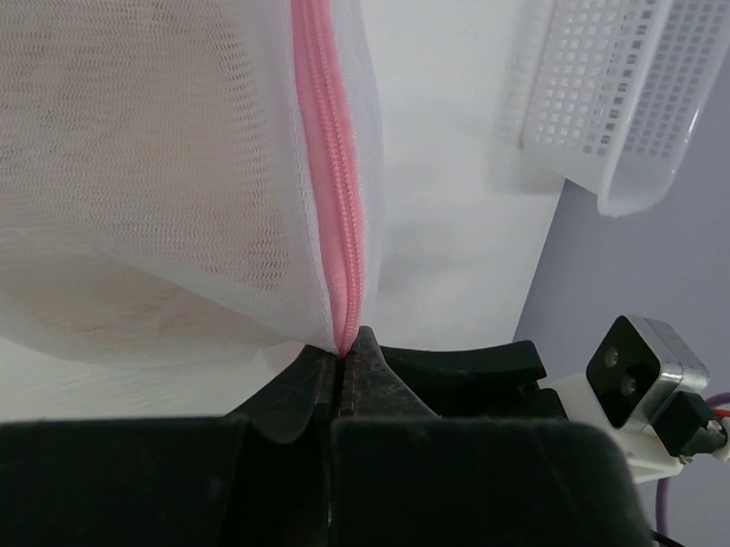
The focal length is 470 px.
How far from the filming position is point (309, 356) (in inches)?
4.38

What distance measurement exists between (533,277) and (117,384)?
23.09 inches

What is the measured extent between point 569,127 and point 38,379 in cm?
43.6

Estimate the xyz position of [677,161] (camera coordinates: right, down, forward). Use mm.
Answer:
(369, -132, 546)

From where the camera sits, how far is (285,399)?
3.38 inches

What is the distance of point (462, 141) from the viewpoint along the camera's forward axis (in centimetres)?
40.0

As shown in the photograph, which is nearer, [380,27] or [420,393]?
[420,393]

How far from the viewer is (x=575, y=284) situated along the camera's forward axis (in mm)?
651

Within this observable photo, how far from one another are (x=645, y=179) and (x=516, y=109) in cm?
22.3

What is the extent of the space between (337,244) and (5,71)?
15.1 cm

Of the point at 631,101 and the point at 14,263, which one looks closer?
the point at 14,263

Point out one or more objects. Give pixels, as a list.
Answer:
- mesh (135,193)

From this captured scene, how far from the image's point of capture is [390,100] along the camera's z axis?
0.32 m

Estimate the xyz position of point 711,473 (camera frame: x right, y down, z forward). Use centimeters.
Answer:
(42.7, 24.6, 56.2)

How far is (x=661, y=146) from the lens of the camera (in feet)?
1.81

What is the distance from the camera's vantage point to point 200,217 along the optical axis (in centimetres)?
19.5

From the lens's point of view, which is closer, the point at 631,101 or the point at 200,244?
the point at 200,244

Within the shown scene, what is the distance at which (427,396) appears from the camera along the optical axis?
223 mm
